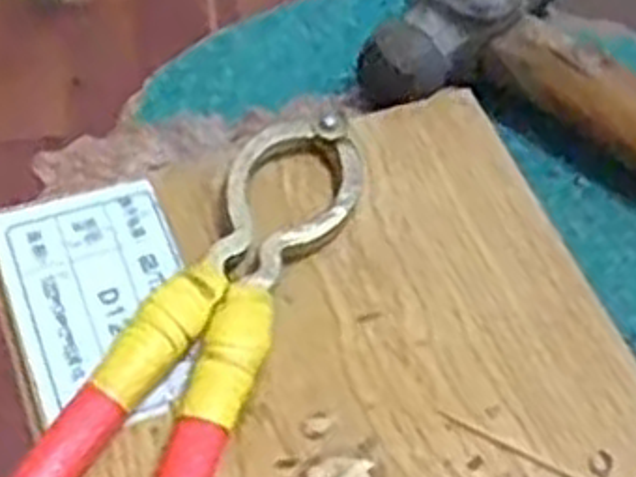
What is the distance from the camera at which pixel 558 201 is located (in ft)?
1.28

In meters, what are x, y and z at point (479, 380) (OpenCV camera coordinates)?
(0.047, 0.041, 0.333)

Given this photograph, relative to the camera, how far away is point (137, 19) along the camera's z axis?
3.445 feet

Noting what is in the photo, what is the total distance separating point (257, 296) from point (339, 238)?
3.8 centimetres

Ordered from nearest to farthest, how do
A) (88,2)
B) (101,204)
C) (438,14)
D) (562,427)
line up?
(562,427) < (101,204) < (438,14) < (88,2)

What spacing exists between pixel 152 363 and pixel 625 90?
0.18 m

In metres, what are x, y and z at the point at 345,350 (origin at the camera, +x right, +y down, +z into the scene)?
(0.008, 0.032, 0.335)

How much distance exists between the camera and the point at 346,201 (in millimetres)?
356

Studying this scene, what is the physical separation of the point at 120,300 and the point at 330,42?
13.9 cm

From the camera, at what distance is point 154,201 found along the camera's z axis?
0.36m

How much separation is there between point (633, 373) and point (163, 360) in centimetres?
13.5

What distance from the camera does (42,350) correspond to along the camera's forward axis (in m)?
0.33

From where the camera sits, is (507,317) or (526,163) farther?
(526,163)

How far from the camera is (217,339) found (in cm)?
31.9

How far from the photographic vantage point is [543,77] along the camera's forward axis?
0.39 m

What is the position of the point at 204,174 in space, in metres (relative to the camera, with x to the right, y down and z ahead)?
(-0.036, -0.020, 0.367)

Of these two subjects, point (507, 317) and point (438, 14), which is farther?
point (438, 14)

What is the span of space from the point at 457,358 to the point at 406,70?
104mm

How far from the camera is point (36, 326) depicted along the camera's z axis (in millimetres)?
332

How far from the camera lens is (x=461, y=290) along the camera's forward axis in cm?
34.9

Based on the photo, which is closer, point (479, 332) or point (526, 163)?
point (479, 332)

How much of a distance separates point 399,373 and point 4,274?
4.66 inches

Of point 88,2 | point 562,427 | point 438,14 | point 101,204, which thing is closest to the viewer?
point 562,427
